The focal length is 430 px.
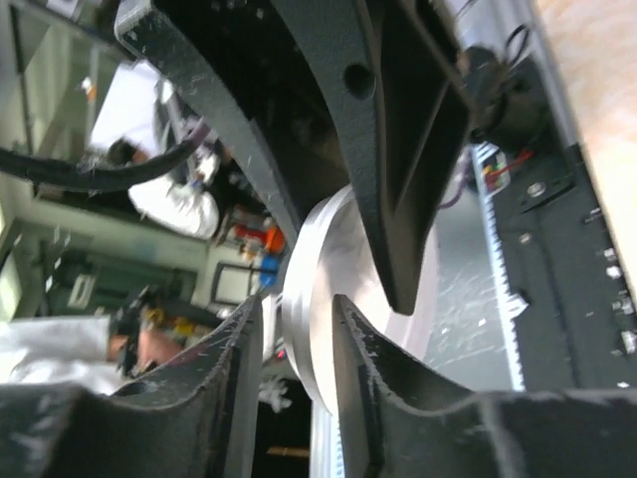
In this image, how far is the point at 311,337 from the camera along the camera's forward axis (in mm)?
130

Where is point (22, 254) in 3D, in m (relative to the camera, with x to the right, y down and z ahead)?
(-3.251, 0.169, 4.614)

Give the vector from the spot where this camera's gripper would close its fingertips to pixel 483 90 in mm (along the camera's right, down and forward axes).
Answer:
(168, -167, 276)

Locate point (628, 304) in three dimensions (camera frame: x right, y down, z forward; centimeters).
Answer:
(26.1, 5.5, 36.4)

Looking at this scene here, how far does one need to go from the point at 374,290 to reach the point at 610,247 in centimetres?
32.7

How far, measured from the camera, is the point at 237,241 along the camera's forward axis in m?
3.407

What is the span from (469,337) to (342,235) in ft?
1.341

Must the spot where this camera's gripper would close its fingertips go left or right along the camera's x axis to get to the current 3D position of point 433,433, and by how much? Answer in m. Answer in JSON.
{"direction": "right", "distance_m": 0.019}

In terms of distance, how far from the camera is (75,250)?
479.0 cm

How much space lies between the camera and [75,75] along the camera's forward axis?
4.525 m

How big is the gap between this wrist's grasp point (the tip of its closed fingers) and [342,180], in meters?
0.053

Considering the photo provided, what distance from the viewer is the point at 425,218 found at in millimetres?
155

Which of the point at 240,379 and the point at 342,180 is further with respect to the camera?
the point at 342,180

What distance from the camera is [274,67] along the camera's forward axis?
0.475 ft

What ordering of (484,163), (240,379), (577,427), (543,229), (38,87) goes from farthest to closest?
(38,87)
(484,163)
(543,229)
(240,379)
(577,427)

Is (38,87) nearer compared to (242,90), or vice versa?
(242,90)

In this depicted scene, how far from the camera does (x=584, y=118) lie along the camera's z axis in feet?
1.471

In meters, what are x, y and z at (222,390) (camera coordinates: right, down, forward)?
(-0.017, 0.027, 0.075)

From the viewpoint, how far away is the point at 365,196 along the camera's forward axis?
0.128 m

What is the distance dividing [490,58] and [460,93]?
32.2 cm

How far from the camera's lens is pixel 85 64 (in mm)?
4493

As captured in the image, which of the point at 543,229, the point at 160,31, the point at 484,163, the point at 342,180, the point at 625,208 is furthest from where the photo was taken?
the point at 484,163

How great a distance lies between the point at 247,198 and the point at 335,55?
11.479ft

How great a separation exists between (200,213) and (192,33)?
2.942 m

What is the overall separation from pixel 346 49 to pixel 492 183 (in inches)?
19.05

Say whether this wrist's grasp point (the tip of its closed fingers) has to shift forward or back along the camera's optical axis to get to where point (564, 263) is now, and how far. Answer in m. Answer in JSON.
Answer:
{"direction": "forward", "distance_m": 0.276}
